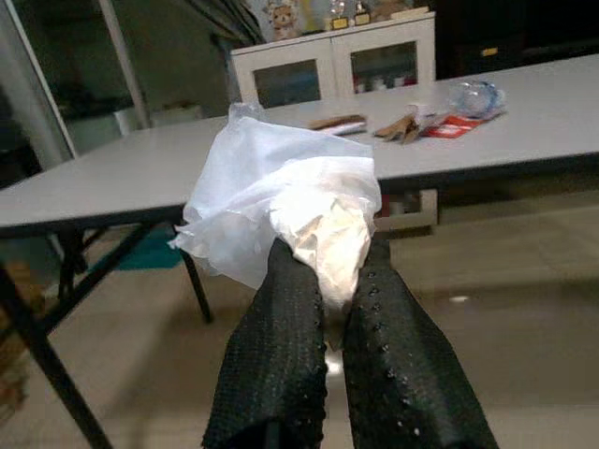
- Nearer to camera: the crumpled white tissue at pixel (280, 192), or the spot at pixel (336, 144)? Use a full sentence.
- Between the crumpled white tissue at pixel (280, 192) and the spot at pixel (336, 144), the one that comes first in depth is the crumpled white tissue at pixel (280, 192).
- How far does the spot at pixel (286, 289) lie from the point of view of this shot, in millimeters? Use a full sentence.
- The distance between the lens and the spot at pixel (286, 289) is 68 millimeters.
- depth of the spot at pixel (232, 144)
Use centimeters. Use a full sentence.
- Relative to the camera, the spot at pixel (232, 144) sits at a depth of 15.4 centimeters.
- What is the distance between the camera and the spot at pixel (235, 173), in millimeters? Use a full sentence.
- In camera coordinates, the spot at pixel (235, 173) has a depth of 135 millimeters.
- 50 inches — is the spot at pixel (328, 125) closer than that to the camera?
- Yes
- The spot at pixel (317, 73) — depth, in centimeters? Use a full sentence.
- The estimated depth of the spot at pixel (317, 73) from the camera is 131.1 centimeters.
